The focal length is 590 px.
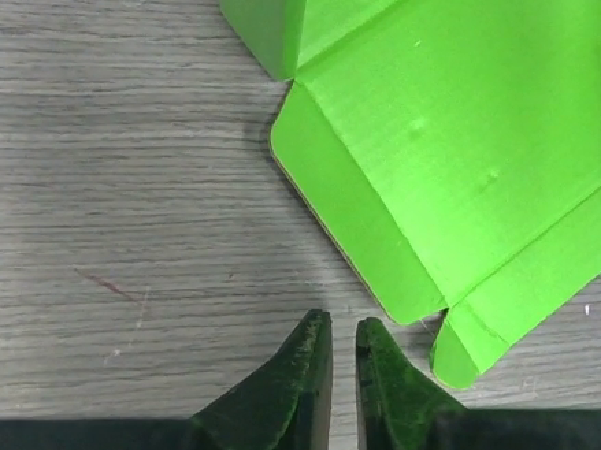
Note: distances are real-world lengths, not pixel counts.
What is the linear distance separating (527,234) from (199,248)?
97mm

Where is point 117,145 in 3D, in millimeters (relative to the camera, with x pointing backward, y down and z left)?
(-153, -20, 45)

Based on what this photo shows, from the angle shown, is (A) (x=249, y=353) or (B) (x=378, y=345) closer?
(B) (x=378, y=345)

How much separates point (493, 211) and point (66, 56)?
4.78 inches

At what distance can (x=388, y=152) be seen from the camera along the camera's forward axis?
16.5cm

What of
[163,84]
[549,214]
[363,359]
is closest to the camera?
[363,359]

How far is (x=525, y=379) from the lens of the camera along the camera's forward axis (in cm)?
17.9

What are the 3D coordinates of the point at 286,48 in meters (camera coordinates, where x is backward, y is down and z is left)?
(-0.139, -0.040, 0.003)

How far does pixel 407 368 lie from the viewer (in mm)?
103

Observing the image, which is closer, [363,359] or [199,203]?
[363,359]

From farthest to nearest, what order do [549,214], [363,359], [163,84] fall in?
[549,214], [163,84], [363,359]

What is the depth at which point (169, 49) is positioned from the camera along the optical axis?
0.154 m

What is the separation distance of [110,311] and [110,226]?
22 millimetres

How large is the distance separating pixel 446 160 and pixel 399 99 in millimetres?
22

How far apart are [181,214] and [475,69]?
0.300ft

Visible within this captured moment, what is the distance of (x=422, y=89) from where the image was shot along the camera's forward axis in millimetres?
165

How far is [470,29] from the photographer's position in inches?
6.54

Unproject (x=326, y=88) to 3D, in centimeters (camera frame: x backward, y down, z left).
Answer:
(-16.1, -3.6, -0.7)

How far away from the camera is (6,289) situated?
0.151 metres

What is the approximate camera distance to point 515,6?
16.8cm

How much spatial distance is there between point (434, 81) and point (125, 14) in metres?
0.082

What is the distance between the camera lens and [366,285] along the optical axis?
167 mm
